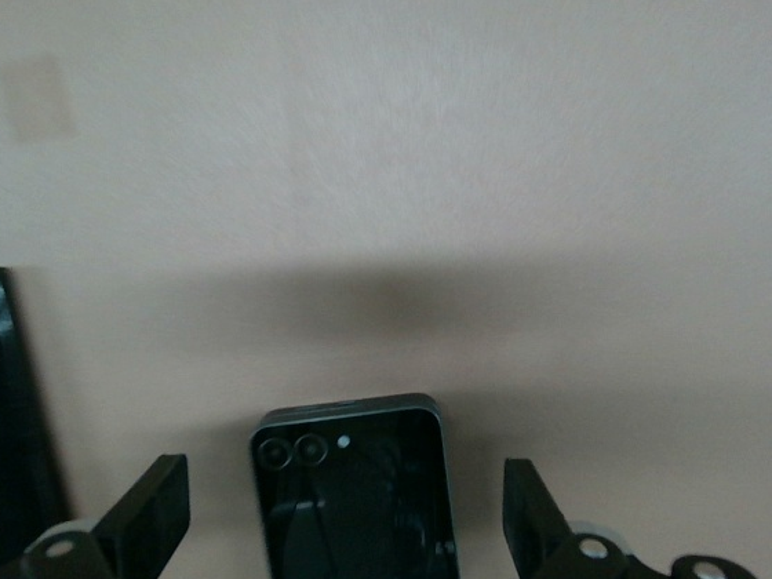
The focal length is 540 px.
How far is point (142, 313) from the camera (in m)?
0.205
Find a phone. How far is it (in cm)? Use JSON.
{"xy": [350, 474], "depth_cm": 19.1}
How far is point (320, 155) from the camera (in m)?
0.198
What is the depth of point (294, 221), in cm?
20.1
